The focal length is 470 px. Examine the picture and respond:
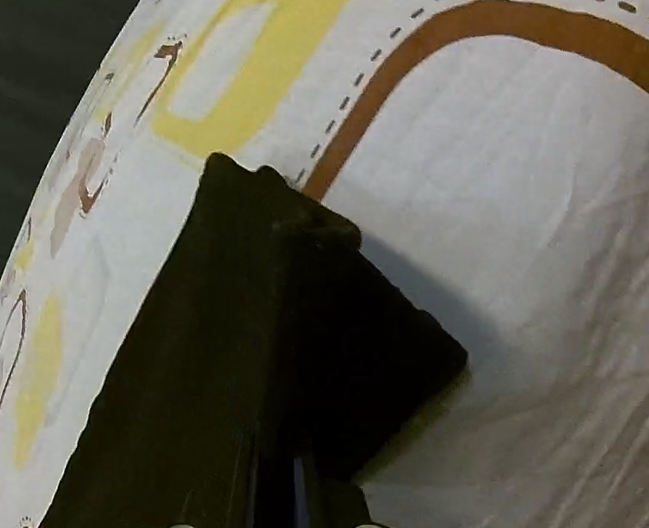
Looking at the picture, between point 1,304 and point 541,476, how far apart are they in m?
1.297

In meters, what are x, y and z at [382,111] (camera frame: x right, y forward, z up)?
(0.023, 0.175, 0.059)

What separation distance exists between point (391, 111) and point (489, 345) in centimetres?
9.8

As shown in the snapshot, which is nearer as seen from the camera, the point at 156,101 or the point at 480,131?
the point at 480,131

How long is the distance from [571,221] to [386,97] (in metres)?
0.095

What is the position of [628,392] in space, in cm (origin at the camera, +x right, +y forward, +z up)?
(6.6, 8.3, -2.5)

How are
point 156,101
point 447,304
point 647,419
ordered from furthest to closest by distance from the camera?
point 156,101, point 447,304, point 647,419

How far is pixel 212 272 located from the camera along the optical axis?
0.197 m

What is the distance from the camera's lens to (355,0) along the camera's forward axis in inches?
8.80

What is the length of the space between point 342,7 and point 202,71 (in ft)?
0.511

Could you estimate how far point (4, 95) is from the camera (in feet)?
7.419

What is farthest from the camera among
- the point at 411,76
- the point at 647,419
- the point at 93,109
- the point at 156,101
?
the point at 93,109

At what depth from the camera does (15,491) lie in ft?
1.216

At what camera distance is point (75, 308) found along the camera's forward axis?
1.196 feet

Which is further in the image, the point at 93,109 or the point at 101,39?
the point at 101,39

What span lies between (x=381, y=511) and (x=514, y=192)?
94 millimetres

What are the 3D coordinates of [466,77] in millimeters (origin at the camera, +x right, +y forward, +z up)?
(50, 152, 66)

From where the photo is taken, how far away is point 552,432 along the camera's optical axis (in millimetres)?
92

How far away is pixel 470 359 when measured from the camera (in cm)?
11.5

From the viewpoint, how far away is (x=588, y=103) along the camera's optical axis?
0.115 m

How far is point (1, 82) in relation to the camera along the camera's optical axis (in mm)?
2229

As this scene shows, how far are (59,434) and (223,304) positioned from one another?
229 mm

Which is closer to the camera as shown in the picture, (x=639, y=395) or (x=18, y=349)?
(x=639, y=395)
